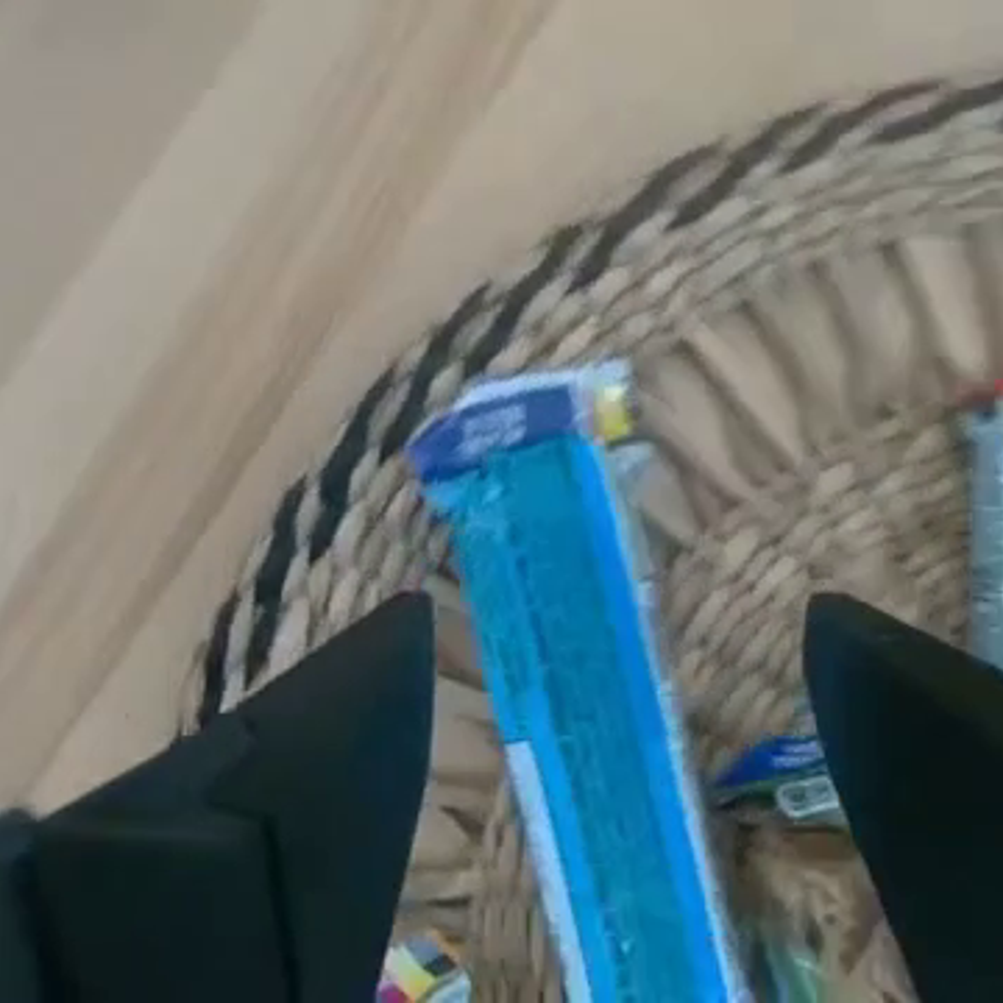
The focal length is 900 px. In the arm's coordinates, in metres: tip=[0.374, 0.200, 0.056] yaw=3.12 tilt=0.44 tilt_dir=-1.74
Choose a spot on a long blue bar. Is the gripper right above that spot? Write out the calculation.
Long blue bar: at (578, 670)
Spot straight below the gripper: (583, 629)
Gap right in the picture ≈ -0.001 m
Gap up in the picture ≈ -0.006 m
Picture right, in the arm's axes = (cos(yaw), sin(yaw)) = (cos(3.12), sin(3.12)) = (-1.000, 0.022)
Picture up, in the arm's axes = (-sin(yaw), cos(yaw)) = (-0.022, -1.000)
Move = gap right * picture right + gap up * picture up = -0.001 * (-1.000, 0.022) + (-0.006) * (-0.022, -1.000) = (0.001, 0.006) m
New position = tip + move = (0.374, 0.200) + (0.001, 0.006) = (0.375, 0.206) m
Length of the move = sqrt(0.001^2 + 0.006^2) = 0.006 m
Lined up (within 0.02 m)? 0.006 < 0.02, so yes
